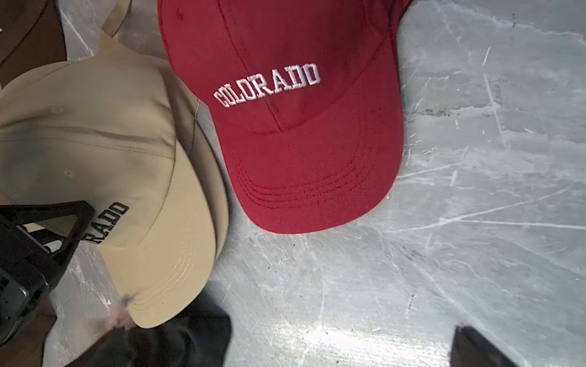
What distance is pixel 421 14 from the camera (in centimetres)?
24.6

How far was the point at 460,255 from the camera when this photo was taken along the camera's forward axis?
0.808 ft

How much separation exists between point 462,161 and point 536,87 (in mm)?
64

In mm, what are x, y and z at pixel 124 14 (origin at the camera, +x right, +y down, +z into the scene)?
(-206, -193, 388)

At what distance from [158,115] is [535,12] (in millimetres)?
308

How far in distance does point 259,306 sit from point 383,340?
11.7 cm

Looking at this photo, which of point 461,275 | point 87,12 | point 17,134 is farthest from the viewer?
point 87,12

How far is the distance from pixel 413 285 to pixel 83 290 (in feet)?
1.38

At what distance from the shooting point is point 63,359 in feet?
1.56

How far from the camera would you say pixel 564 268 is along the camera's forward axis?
8.67 inches

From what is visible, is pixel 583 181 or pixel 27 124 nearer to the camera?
pixel 583 181

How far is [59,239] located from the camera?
0.932ft

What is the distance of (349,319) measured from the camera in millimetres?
287

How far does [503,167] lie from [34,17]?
0.58 metres

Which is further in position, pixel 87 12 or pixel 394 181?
pixel 87 12

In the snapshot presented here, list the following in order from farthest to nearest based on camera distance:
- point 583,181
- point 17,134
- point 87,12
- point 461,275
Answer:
point 87,12 → point 17,134 → point 461,275 → point 583,181

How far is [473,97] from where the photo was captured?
0.23 m

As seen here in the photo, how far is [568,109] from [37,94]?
1.351 feet

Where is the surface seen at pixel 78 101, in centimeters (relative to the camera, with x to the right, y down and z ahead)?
(-19.4, -6.9, 29.1)

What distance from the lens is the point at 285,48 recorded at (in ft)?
0.67

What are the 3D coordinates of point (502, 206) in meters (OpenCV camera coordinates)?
(0.146, 0.014, 0.232)

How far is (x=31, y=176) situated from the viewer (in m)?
0.28
